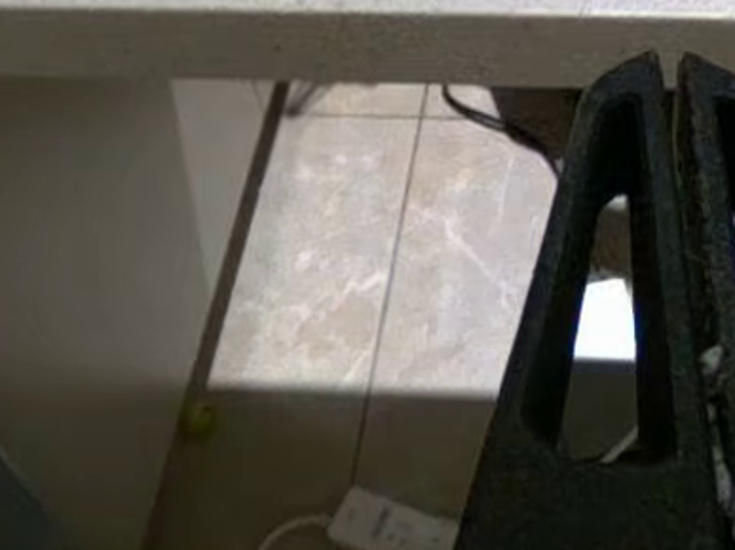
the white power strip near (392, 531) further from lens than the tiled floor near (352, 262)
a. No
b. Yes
a.
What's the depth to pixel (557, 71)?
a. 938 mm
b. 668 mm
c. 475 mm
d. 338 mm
c.
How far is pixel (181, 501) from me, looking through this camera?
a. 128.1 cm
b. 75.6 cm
a.
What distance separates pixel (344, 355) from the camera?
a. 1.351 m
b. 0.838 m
a.
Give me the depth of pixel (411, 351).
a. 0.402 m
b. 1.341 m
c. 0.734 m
b.
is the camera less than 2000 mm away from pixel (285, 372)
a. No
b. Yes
b.
